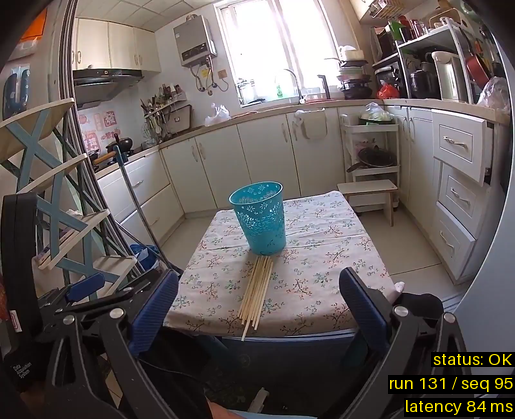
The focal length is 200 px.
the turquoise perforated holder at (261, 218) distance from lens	45.8 cm
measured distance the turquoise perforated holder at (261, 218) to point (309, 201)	32.3 cm
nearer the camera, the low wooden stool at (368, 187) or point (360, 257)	point (360, 257)
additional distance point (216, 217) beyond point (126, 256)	27.2 cm
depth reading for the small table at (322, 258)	45.6 cm
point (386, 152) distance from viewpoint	113.4 cm
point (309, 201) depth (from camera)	71.9 cm
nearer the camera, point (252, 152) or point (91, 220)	point (91, 220)
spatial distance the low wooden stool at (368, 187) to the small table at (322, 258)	87.2 cm
